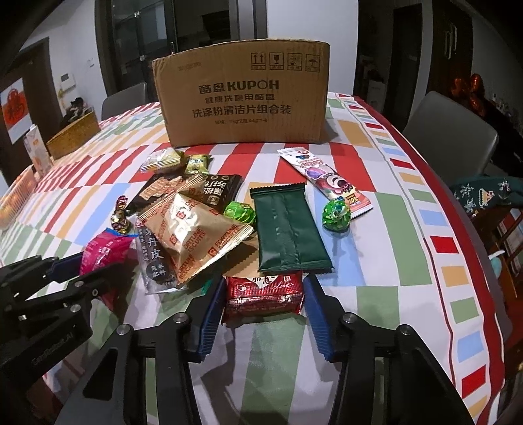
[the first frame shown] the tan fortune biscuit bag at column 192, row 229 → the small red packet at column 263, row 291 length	6.1 cm
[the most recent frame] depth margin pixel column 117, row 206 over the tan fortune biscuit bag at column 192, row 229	5.0 cm
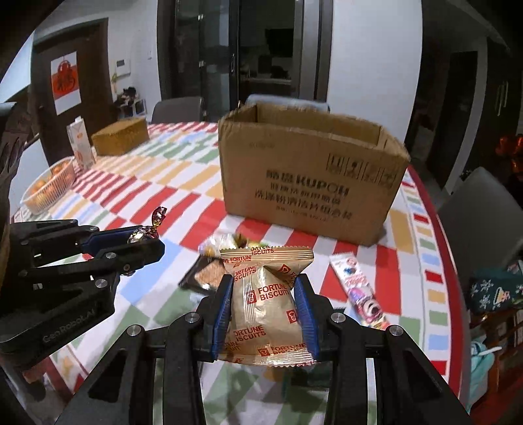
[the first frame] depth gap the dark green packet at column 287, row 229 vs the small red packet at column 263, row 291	4.5 cm
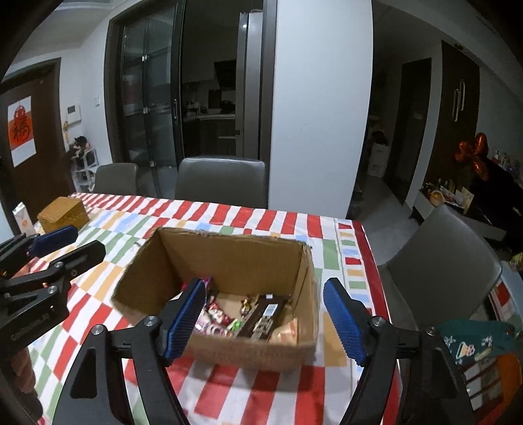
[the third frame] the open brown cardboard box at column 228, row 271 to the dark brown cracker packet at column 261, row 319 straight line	9.5 cm
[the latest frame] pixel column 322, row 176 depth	130.0 cm
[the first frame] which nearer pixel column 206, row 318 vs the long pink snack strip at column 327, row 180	pixel column 206, row 318
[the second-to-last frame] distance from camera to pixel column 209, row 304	8.7 cm
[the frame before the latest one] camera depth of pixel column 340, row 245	27.8 cm
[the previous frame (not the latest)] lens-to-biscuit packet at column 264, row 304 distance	9.6 cm
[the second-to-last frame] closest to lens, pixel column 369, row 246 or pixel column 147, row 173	pixel column 369, row 246
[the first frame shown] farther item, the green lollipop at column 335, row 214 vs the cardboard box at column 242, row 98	the cardboard box
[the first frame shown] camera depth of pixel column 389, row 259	14.3 cm
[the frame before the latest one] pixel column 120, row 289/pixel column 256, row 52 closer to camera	pixel column 120, row 289
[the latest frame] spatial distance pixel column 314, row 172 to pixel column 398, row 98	261.1 cm
